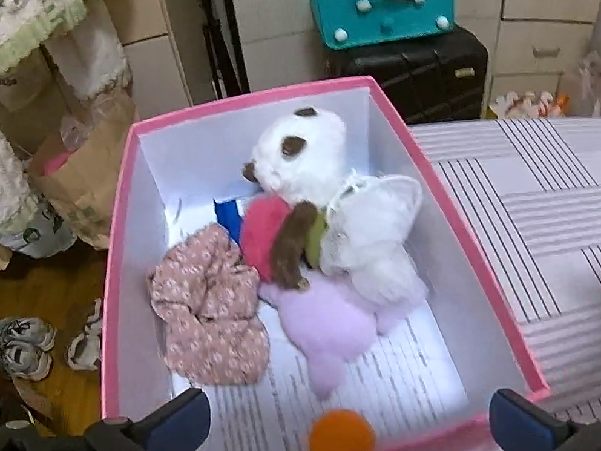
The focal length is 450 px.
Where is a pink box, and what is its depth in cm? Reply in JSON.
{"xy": [474, 254], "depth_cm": 23.9}
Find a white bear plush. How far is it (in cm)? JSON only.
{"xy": [304, 151], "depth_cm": 30.5}
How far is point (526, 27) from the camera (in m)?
1.040
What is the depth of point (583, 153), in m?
0.455
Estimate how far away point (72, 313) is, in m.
1.122
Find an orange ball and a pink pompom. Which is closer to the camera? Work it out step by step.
Orange ball: at (342, 437), depth ≈ 27.2 cm
Pink pompom: at (263, 236), depth ≈ 30.9 cm
Compare the depths: 27.2 < 30.9
Answer: orange ball
